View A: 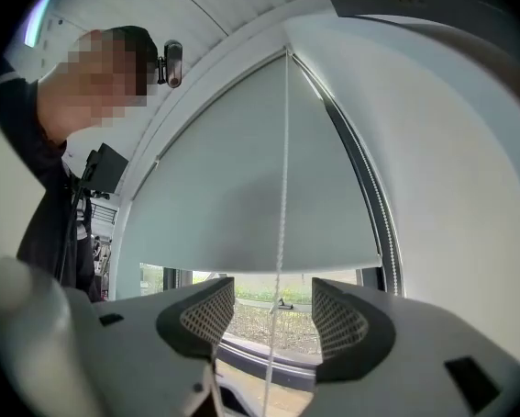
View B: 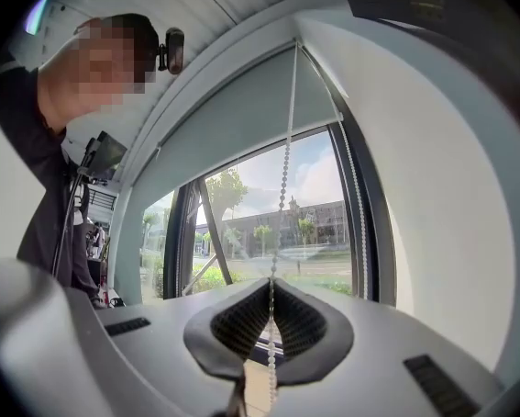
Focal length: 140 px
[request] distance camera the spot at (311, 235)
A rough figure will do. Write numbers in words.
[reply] fifty-six centimetres
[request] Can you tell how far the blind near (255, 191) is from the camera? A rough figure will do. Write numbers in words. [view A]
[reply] forty-five centimetres
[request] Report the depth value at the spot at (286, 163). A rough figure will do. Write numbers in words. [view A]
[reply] forty-one centimetres
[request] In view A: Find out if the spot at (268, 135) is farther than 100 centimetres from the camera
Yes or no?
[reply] no
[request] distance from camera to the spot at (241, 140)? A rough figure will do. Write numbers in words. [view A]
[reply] fifty-eight centimetres
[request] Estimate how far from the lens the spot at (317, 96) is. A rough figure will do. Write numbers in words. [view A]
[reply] forty-one centimetres
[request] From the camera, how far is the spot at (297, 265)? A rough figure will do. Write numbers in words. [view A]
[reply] thirty centimetres
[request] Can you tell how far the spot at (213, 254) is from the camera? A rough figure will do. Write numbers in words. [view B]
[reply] eighty-seven centimetres
